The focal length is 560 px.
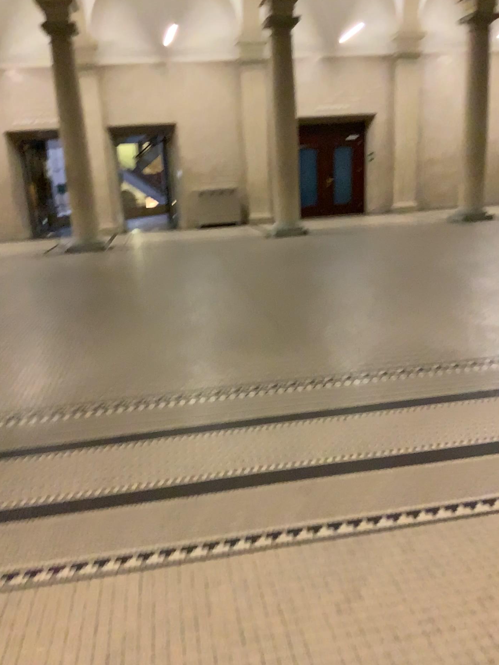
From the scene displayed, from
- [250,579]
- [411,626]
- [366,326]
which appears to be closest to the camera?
[411,626]

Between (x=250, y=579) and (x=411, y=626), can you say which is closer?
(x=411, y=626)

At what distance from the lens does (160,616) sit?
1797 millimetres

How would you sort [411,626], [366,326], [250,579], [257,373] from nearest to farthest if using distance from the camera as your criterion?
[411,626]
[250,579]
[257,373]
[366,326]

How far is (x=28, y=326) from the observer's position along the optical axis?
4938 mm

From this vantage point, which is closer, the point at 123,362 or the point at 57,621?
the point at 57,621

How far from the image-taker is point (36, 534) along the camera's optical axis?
218cm

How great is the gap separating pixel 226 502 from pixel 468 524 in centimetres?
96

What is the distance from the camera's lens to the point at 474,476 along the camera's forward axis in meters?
2.35

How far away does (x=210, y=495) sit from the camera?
2.45 meters

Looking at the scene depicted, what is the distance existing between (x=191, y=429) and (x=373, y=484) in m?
1.12

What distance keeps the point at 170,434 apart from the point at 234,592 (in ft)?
4.32

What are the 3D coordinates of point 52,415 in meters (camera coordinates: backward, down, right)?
(-3.34, 0.50, -1.17)

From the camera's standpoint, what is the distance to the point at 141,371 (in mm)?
4022

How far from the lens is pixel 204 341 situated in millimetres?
4649

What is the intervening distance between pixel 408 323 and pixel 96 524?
332 centimetres

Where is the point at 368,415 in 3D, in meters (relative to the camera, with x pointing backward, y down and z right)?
(-3.13, 0.46, 0.66)

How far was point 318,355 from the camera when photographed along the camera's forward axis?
4.31m

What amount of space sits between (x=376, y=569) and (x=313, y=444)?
37.5 inches

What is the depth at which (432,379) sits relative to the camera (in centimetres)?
355

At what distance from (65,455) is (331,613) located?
1666 mm

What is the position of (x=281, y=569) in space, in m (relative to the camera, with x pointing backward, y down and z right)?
(-1.93, 0.81, 0.11)
